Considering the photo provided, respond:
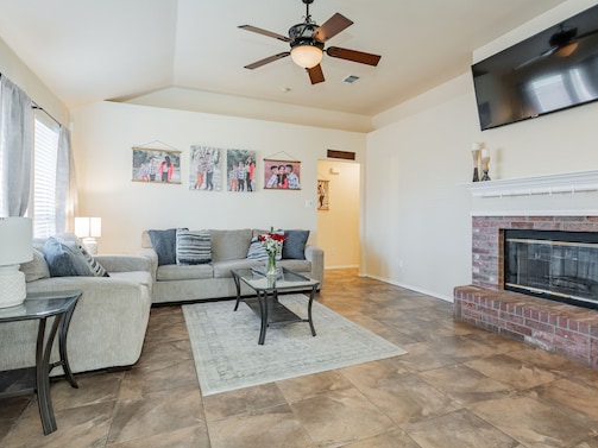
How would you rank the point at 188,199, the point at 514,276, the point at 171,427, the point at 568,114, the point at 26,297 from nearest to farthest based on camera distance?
the point at 171,427 → the point at 26,297 → the point at 568,114 → the point at 514,276 → the point at 188,199

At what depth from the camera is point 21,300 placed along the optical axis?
2.10 meters

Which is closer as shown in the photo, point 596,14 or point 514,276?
point 596,14

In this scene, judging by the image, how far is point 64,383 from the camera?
2.43 meters

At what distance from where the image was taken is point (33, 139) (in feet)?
12.2

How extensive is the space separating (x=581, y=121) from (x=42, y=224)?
17.8ft

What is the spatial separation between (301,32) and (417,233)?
333cm

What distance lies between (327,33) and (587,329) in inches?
118

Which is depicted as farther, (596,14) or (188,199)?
(188,199)

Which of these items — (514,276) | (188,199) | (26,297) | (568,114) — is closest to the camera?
(26,297)

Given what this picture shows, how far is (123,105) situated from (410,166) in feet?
13.9

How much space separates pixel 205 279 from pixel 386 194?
3.21 m

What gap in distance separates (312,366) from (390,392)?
2.02ft

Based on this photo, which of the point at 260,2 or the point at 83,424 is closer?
the point at 83,424

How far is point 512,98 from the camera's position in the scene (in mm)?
3325

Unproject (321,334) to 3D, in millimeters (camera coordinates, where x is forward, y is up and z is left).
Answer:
(3225, -1008, -215)

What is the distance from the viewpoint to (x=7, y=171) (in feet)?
9.45

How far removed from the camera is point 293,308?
4148 millimetres

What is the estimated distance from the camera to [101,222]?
5.00m

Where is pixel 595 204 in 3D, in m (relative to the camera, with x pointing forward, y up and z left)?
(2.76, 0.16, -2.48)

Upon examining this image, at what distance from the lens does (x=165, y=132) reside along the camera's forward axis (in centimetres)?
523

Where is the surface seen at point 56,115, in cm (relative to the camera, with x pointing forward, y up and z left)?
(431, 128, 285)

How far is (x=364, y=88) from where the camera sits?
509 centimetres
